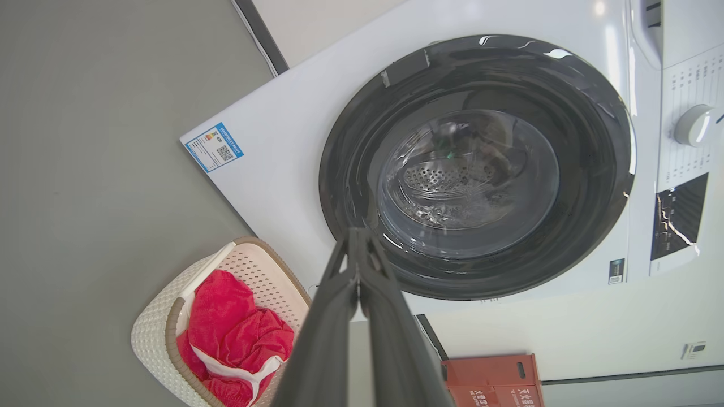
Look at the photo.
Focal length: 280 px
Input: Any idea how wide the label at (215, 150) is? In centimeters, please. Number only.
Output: 7.0
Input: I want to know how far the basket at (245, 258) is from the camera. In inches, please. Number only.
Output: 21.3
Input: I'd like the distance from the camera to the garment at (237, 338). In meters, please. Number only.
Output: 0.521
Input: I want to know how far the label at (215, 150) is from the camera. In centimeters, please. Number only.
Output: 56.4
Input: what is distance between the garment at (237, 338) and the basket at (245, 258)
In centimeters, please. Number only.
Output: 14.9
